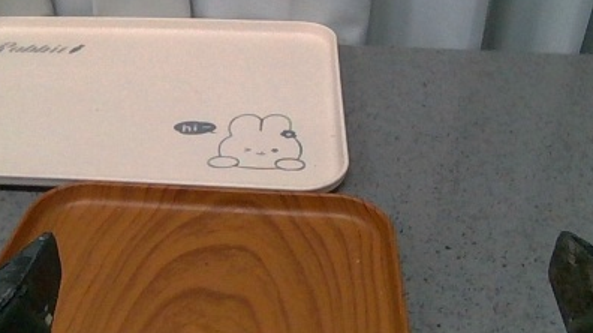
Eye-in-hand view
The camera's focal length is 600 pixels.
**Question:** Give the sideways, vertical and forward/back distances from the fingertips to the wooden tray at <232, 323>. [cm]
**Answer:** left 1.5, then down 18.1, then forward 13.9

